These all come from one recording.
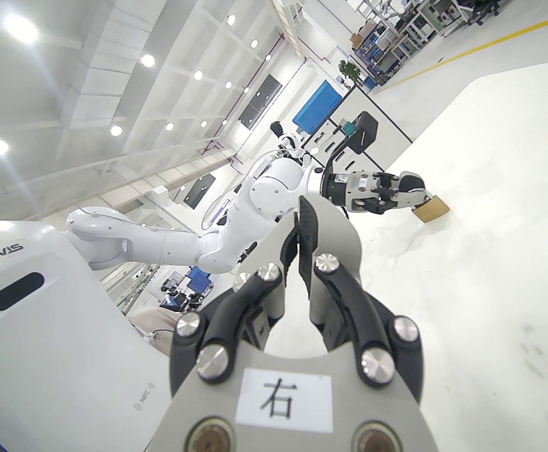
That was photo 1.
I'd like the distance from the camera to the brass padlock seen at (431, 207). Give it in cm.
about 32.9 cm
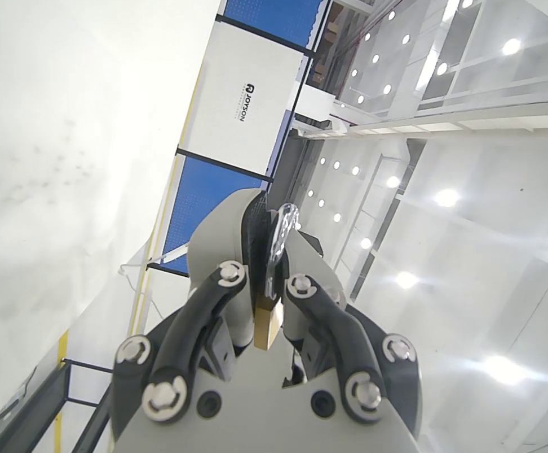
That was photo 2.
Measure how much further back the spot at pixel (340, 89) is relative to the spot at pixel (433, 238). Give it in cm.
about 212.3 cm
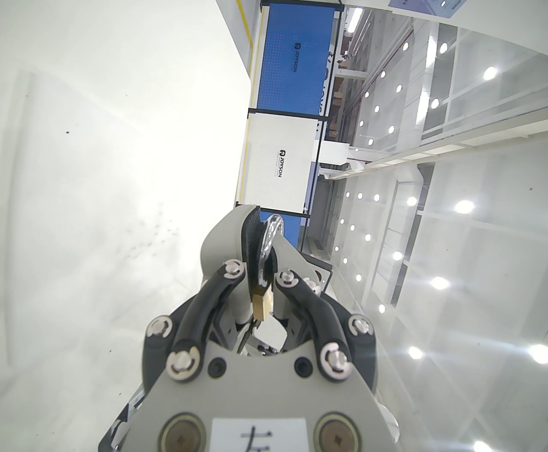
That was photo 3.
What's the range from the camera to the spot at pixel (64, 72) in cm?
about 12.2 cm
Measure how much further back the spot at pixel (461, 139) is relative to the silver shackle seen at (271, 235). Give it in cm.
about 314.7 cm
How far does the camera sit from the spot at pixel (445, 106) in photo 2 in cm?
about 416.9 cm
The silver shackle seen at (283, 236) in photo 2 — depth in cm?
about 11.6 cm
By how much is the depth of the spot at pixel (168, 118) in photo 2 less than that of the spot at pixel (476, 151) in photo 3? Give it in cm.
292.3 cm
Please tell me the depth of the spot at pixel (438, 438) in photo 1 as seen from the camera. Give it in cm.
about 17.7 cm
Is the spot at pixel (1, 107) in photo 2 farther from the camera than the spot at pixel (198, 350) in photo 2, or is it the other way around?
the spot at pixel (1, 107) in photo 2
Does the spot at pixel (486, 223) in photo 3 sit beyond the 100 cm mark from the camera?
yes
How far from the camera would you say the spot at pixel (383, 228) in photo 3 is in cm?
about 529.3 cm
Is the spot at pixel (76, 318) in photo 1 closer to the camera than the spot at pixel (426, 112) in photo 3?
yes
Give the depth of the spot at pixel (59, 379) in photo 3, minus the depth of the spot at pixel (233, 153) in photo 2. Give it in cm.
-280.3 cm
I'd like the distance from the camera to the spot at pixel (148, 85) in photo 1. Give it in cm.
about 335.5 cm
